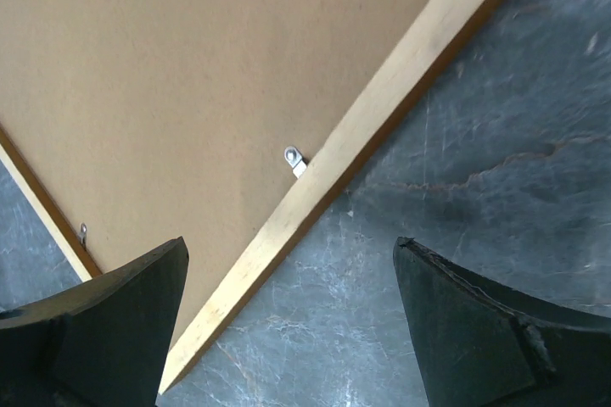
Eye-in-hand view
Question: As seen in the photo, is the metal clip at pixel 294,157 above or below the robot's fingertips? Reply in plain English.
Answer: In the photo, the metal clip at pixel 294,157 is above the robot's fingertips.

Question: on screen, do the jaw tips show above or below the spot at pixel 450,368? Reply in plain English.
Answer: The jaw tips appear above the spot at pixel 450,368 in the shot.

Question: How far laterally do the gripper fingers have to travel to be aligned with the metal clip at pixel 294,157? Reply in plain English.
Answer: Seen from the wrist camera, the metal clip at pixel 294,157 is offset from the fingertips by 0.2 cm to the right.

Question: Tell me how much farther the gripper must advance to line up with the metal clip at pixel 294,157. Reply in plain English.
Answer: The along-axis distance from the fingertips to the metal clip at pixel 294,157 works out to 5.3 cm.

